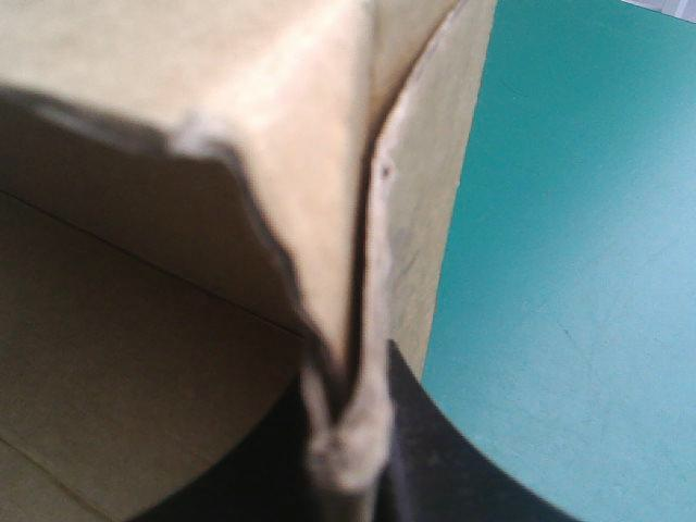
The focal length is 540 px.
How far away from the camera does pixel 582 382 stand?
0.822 ft

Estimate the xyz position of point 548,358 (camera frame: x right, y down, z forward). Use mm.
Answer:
(97, 59, 259)

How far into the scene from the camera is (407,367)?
4.07 inches

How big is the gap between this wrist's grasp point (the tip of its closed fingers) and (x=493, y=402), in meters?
0.147

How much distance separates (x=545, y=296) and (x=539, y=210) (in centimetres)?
6.4

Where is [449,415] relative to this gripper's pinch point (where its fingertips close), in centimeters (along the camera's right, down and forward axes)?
(4.5, 4.9, 12.2)

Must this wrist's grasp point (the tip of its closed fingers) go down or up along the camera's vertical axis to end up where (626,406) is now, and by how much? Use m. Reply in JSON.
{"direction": "down", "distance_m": 0.044}

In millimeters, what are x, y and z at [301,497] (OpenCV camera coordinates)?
(-5, 31, 64)

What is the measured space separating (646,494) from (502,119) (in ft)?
0.828

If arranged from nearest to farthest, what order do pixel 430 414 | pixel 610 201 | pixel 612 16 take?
pixel 430 414 → pixel 610 201 → pixel 612 16

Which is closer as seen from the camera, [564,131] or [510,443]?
[510,443]

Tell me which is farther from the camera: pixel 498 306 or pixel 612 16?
pixel 612 16

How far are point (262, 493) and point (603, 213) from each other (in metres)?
0.305

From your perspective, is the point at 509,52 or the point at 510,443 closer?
the point at 510,443

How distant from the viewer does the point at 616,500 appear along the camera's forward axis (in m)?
0.216

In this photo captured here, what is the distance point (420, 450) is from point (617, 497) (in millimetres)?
187

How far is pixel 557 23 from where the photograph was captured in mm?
471

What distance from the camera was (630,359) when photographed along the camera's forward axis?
0.843 ft

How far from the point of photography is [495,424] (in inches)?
9.45

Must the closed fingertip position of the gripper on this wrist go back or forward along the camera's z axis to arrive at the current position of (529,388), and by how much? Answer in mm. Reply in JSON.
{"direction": "forward", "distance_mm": 127}

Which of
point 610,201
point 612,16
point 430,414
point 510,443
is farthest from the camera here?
point 612,16

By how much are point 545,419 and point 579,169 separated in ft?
0.573

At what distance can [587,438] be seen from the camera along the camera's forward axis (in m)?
0.233

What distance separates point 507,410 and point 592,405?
38 mm

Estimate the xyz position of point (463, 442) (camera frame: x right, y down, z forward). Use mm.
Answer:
(17, 30, 80)

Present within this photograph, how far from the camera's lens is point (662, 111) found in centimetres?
38.2

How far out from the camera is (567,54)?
0.438 meters
